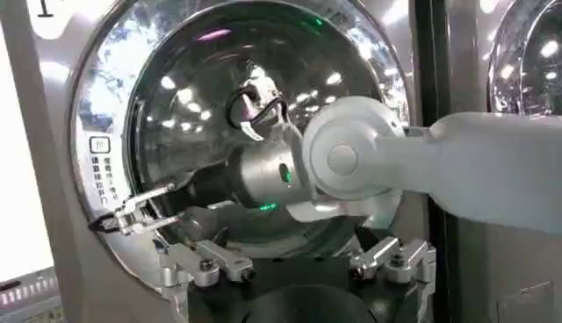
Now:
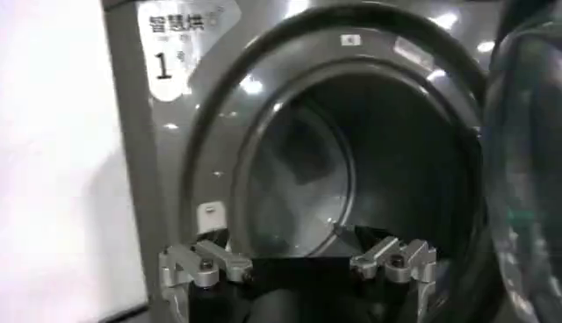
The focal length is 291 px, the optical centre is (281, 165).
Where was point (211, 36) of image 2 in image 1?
out of view
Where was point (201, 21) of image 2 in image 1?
out of view
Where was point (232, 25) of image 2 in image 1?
out of view
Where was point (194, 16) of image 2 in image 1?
out of view
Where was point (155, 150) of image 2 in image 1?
[42, 90]
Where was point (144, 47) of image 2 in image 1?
out of view
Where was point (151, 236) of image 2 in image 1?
[45, 174]
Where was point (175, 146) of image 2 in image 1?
[61, 86]
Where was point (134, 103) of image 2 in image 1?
[18, 41]
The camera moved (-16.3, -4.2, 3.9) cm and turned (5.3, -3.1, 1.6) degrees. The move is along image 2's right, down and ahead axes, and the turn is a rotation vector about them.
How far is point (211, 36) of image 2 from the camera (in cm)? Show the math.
Match in image 1: out of view, so can't triangulate
Depth ≈ 44.4 cm
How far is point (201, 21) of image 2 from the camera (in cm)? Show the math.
Match in image 1: out of view, so can't triangulate
Depth ≈ 44.1 cm
